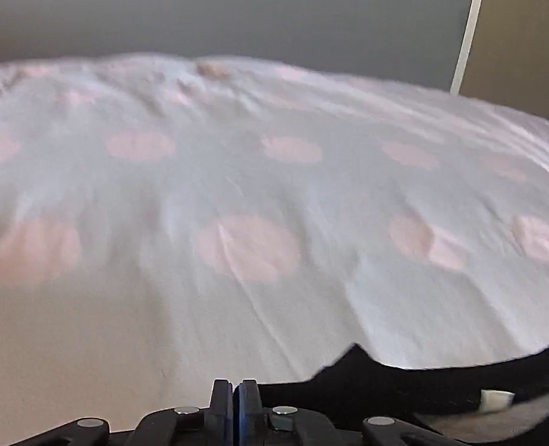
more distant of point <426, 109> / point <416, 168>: Point <426, 109>.
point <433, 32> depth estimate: 152 cm.
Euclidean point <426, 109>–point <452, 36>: 108 cm.
